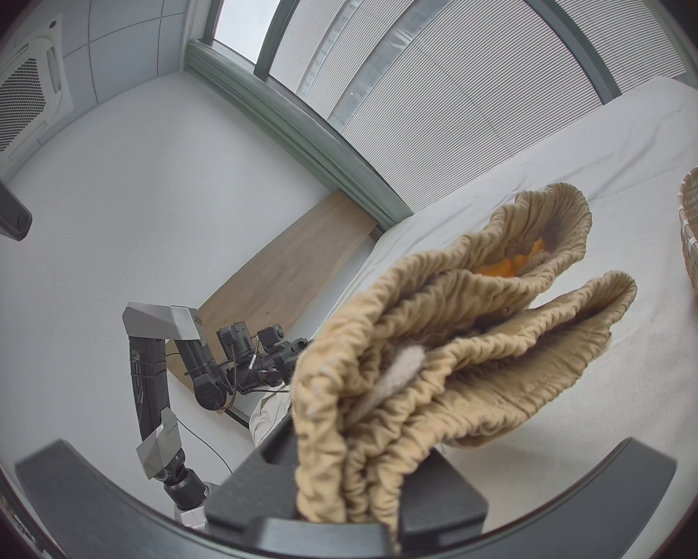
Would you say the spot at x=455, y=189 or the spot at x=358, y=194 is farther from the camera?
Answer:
The spot at x=358, y=194
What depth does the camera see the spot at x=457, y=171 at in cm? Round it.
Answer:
~103 cm
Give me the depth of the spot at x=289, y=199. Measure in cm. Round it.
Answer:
~129 cm
